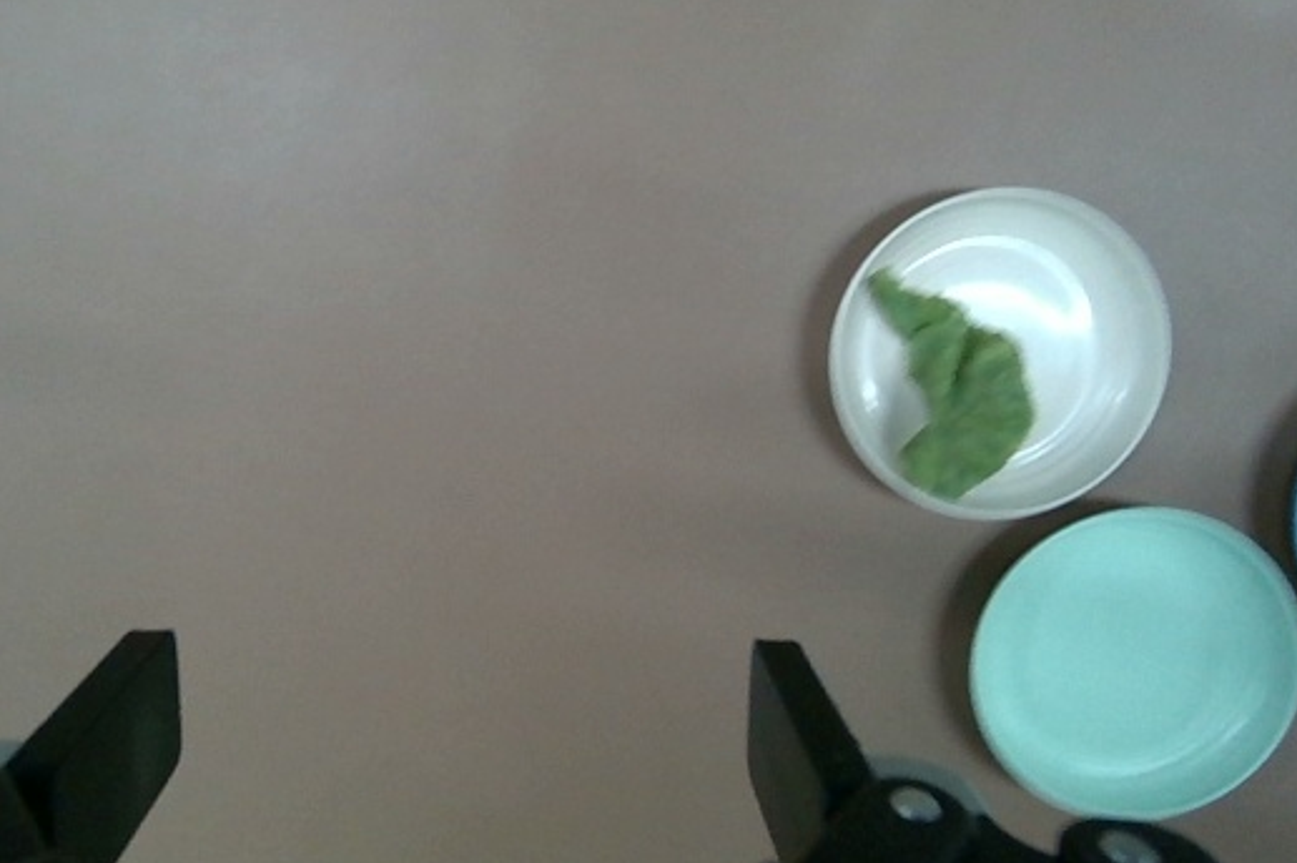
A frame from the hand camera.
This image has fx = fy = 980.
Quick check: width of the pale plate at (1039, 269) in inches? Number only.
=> 7.9
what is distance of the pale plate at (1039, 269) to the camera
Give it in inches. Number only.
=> 23.2
